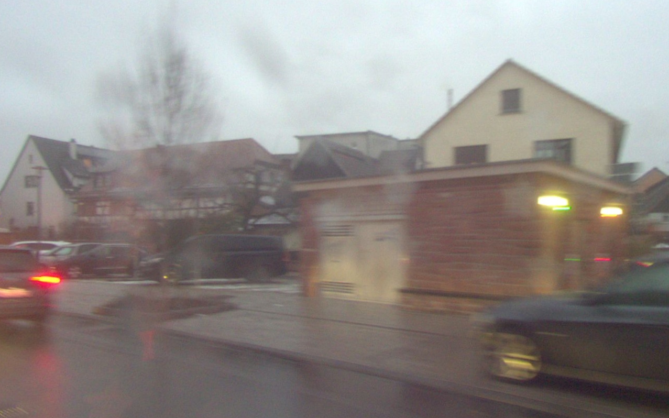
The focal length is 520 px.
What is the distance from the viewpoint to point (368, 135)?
152 ft

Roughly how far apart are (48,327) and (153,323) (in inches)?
76.8

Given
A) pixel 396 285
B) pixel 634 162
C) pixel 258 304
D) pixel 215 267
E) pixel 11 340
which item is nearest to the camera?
pixel 11 340

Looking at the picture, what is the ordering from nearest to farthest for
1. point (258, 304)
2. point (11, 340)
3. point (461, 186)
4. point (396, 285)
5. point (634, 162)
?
1. point (11, 340)
2. point (461, 186)
3. point (396, 285)
4. point (258, 304)
5. point (634, 162)

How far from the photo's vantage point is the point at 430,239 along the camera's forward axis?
11166 millimetres

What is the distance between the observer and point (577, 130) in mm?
22882

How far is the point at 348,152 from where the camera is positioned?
139 ft

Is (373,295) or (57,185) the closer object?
(373,295)

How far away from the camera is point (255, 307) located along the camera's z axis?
12.3 meters

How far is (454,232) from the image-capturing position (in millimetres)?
10797

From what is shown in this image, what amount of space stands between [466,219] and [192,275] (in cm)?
1162

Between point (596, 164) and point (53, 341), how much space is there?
21378mm

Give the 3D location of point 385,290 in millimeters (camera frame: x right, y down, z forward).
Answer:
(1219, 1880, 12271)

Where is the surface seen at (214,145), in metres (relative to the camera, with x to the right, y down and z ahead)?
(-2.81, -1.45, 12.61)

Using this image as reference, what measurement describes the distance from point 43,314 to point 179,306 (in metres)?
3.02

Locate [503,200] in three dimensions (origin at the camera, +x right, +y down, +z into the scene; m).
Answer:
(3.31, -0.15, 10.04)

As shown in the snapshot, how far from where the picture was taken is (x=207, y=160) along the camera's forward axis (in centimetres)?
1274

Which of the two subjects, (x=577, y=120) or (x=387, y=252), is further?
(x=577, y=120)

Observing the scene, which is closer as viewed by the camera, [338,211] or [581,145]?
[338,211]

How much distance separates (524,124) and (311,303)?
51.4ft

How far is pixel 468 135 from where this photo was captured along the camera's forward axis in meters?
25.4

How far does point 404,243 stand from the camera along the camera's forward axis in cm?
1193

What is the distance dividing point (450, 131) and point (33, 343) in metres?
21.0
